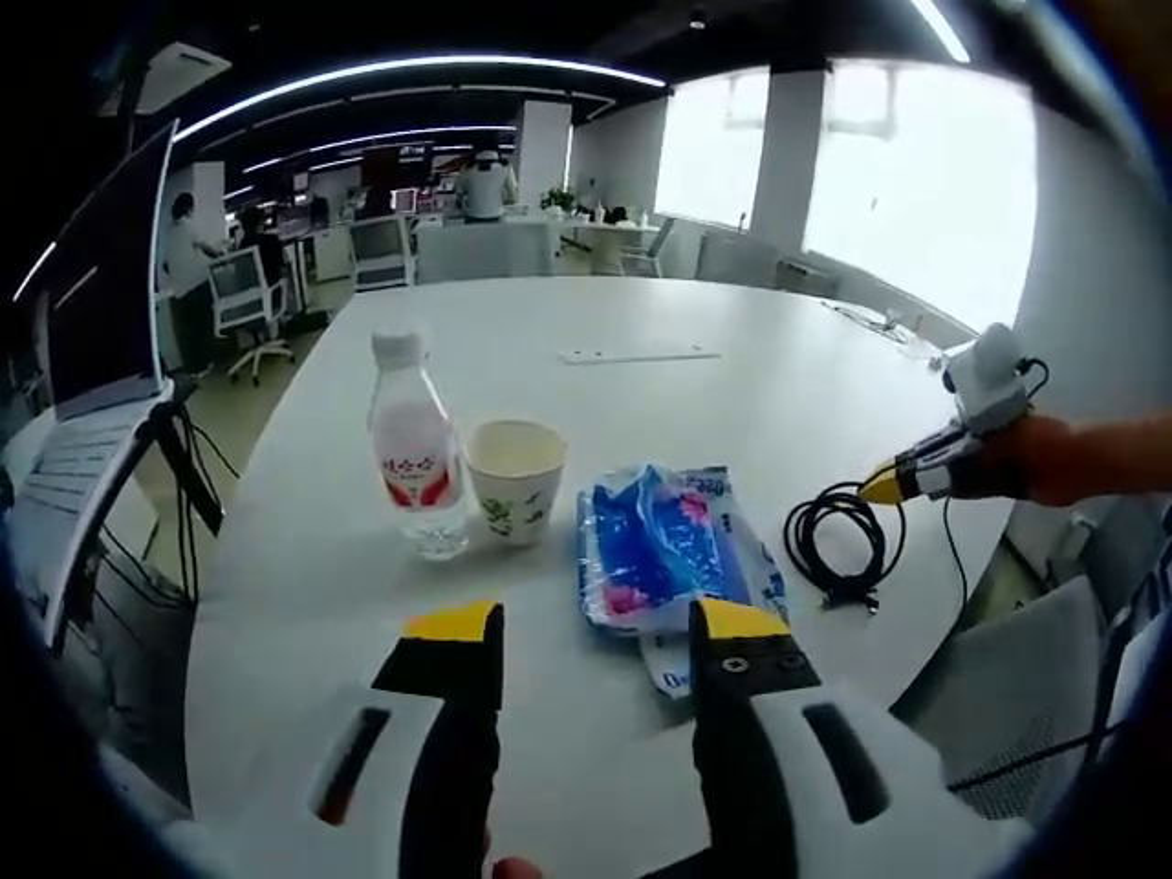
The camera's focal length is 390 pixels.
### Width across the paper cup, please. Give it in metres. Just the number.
0.059

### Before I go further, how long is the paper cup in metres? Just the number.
0.096

